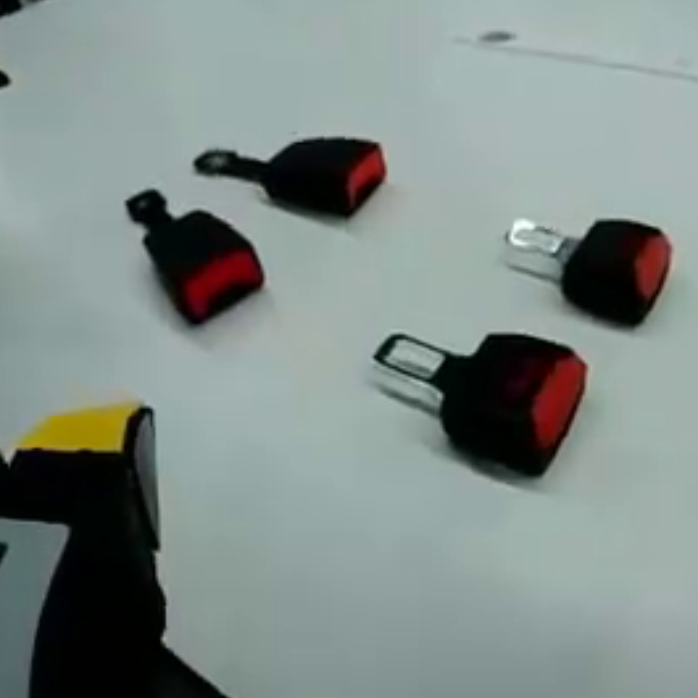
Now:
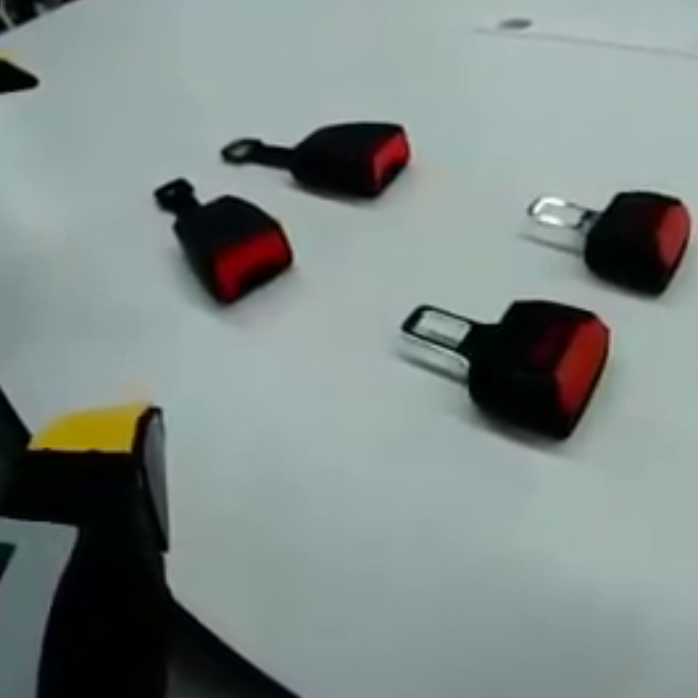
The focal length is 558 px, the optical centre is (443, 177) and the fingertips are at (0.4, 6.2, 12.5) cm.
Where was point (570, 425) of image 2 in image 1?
[544, 461]
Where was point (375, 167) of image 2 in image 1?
[349, 185]
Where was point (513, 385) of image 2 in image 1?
[487, 420]
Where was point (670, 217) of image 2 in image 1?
[650, 248]
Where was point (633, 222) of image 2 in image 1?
[612, 252]
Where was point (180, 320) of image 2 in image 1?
[149, 338]
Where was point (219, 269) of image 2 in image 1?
[189, 288]
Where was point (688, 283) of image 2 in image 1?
[667, 311]
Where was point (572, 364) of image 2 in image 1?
[548, 401]
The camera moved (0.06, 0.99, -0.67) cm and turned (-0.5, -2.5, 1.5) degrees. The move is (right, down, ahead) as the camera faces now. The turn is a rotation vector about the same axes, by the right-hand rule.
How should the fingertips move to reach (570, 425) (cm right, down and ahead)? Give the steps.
In image 1: (544, 461)
Lens distortion: too large to triangulate
Estimated depth ≈ 20.0 cm
Right of the camera ≈ 5.0 cm
Down from the camera ≈ 9.7 cm
Offset = (right, down, depth) − fingertips = (5.0, 9.7, 20.0) − (0.4, 6.2, 12.5) = (4.6, 3.5, 7.5) cm
Between the fingers? no
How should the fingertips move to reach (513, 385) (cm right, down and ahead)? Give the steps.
In image 1: (487, 420)
Lens distortion: too large to triangulate
Estimated depth ≈ 20.4 cm
Right of the camera ≈ 2.7 cm
Down from the camera ≈ 8.0 cm
Offset = (right, down, depth) − fingertips = (2.7, 8.0, 20.4) − (0.4, 6.2, 12.5) = (2.3, 1.8, 7.9) cm
Between the fingers? no
